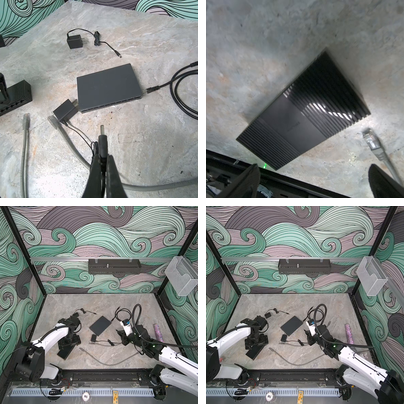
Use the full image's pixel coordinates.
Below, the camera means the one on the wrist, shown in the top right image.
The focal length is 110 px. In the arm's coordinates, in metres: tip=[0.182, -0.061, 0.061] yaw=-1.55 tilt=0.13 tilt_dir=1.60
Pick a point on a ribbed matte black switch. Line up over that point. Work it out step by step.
Ribbed matte black switch: pixel (302, 108)
Spot straight below the gripper: (316, 137)
Gap right in the picture: about -0.014 m
Gap up in the picture: about 0.033 m
Picture right, in the arm's axes = (cos(yaw), sin(yaw)) = (cos(-1.55), sin(-1.55)) = (0.021, -1.000)
Picture up, in the arm's axes = (-sin(yaw), cos(yaw)) = (1.000, 0.021)
Move = gap right * picture right + gap up * picture up = -0.014 * (0.021, -1.000) + 0.033 * (1.000, 0.021) = (0.033, 0.015) m
Target = tip + move = (0.182, -0.061) + (0.033, 0.015) = (0.215, -0.046) m
Distance to move = sqrt(0.033^2 + 0.015^2) = 0.036 m
Lined up before the move (within 0.02 m)? 0.036 >= 0.02, so no
